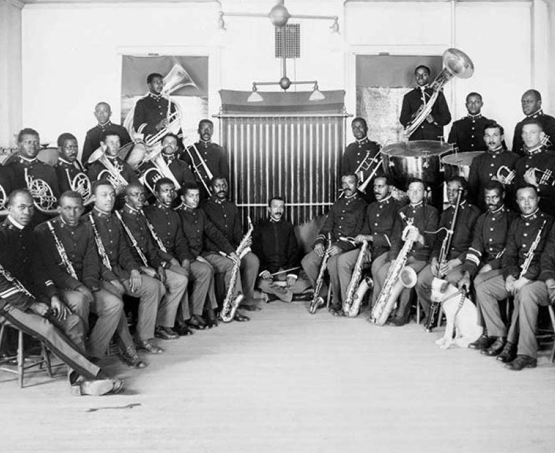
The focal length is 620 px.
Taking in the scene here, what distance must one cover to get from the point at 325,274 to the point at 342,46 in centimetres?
336

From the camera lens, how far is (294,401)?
4051 mm

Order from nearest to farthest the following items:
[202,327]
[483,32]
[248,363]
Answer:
1. [248,363]
2. [202,327]
3. [483,32]

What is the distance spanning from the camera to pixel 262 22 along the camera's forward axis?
347 inches

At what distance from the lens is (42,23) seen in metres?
8.72

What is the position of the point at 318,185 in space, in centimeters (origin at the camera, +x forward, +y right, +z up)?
(850, 57, 56)

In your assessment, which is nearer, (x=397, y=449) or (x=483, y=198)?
(x=397, y=449)

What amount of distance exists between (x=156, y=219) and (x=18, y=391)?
96.9 inches

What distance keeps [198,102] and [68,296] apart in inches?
187

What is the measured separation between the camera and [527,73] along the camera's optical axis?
8.67 meters

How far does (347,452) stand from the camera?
328 cm

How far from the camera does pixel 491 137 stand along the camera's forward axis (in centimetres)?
629

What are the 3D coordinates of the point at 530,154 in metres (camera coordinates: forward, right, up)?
(5.98, 2.47, 0.71)

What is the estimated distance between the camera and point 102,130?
25.3 ft

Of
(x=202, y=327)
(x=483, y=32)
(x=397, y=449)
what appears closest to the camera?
(x=397, y=449)

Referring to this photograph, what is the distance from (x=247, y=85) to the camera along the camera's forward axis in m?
8.77

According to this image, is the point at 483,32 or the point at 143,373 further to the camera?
the point at 483,32

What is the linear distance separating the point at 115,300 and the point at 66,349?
28.5 inches

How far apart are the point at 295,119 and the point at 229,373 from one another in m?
4.62

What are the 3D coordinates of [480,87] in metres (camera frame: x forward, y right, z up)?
(8.73, 2.89, 1.98)

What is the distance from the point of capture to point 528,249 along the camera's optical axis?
5377 millimetres

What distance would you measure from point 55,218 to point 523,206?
404 centimetres
